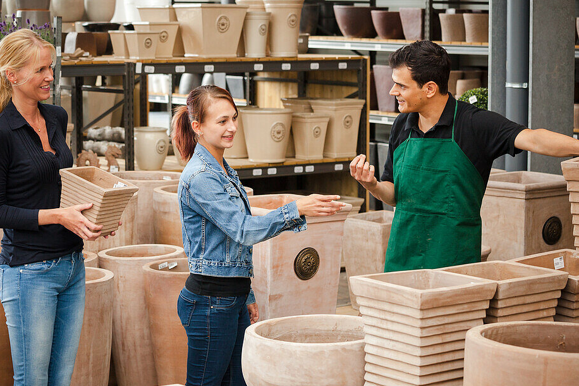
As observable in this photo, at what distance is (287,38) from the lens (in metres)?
5.76

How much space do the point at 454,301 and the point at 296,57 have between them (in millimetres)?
3867

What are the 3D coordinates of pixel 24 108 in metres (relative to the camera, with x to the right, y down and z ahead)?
(-0.79, -0.25, 2.51)

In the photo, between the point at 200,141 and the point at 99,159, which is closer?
the point at 200,141

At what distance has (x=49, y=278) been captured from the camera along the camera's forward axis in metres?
2.47

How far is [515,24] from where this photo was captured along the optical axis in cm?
507

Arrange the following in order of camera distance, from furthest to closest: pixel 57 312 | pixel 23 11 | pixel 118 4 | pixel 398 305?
pixel 118 4
pixel 23 11
pixel 57 312
pixel 398 305

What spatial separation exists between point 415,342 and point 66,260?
3.56 ft

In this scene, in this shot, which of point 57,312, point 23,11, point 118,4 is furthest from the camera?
point 118,4

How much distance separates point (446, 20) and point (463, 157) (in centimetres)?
435

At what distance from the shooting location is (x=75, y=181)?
8.68 ft

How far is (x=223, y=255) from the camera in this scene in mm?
2491

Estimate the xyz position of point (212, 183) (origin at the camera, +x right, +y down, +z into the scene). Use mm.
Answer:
(-224, -27, 2449)

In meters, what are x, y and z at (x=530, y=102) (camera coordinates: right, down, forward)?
(1.43, -0.54, 5.03)

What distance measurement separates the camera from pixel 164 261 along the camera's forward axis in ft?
12.0

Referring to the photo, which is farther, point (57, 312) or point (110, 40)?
point (110, 40)

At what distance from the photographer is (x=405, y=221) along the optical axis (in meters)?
2.79

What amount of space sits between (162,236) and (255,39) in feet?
6.13

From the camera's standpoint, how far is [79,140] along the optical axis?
6.01 meters

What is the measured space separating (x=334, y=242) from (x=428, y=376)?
1.69 metres

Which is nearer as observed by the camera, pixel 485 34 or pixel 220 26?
pixel 220 26

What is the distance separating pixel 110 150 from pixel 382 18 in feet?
9.89

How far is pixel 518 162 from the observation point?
16.8 ft
